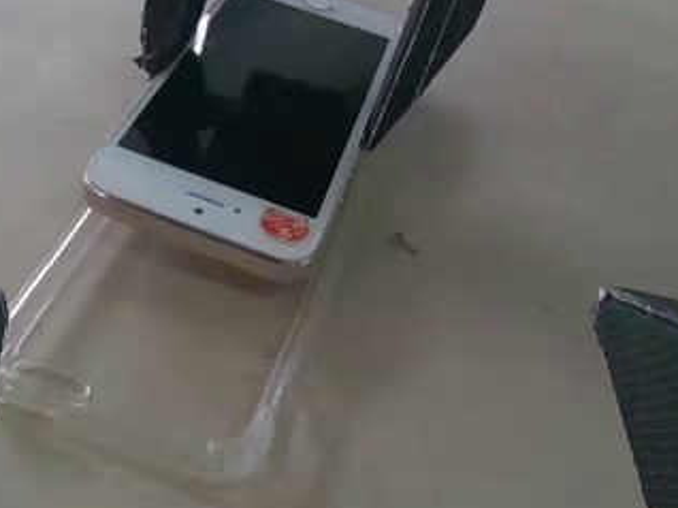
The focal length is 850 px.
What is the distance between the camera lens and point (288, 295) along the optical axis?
19.4cm

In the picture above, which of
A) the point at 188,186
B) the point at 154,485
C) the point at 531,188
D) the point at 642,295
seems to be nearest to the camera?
the point at 642,295

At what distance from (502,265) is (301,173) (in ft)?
0.180

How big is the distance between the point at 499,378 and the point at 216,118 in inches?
3.71

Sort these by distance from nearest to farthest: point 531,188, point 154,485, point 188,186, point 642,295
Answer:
point 642,295, point 154,485, point 188,186, point 531,188

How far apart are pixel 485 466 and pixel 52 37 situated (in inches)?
7.02

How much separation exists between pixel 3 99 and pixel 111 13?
0.060 meters

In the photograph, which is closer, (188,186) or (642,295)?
(642,295)

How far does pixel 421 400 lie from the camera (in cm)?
17.9

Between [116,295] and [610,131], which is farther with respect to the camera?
[610,131]

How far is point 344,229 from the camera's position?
0.708 feet

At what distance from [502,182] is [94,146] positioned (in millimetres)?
112

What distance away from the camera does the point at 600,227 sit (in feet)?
0.775

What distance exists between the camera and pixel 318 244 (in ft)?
0.628

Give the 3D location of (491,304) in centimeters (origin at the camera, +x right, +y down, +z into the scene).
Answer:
(3.5, 1.2, 20.6)

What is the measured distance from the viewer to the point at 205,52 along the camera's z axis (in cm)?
23.4

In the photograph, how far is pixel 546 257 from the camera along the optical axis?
0.223 m

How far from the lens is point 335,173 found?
209 millimetres

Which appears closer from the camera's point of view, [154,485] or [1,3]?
[154,485]

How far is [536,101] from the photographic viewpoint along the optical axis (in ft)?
0.914

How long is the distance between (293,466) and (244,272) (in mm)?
53

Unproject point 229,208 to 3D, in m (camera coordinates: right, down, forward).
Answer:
(-0.025, -0.011, 0.193)

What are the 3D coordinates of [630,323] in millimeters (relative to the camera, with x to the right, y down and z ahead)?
(32, 8, 100)
